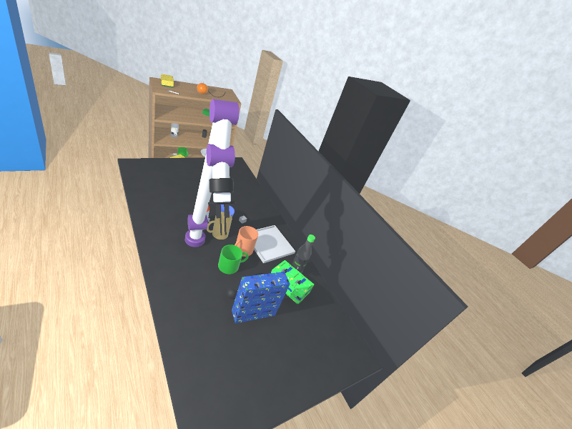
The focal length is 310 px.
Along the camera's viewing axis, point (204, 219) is 4.3 ft out.
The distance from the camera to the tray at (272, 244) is 5.0 ft.
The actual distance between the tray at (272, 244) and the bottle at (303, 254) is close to 0.8 ft.
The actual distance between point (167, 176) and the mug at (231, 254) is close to 2.2 ft.
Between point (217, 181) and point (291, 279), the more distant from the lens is point (291, 279).
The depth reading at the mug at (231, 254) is 4.5 ft.
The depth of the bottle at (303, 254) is 4.4 ft.
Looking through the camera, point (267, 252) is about 4.9 ft away.
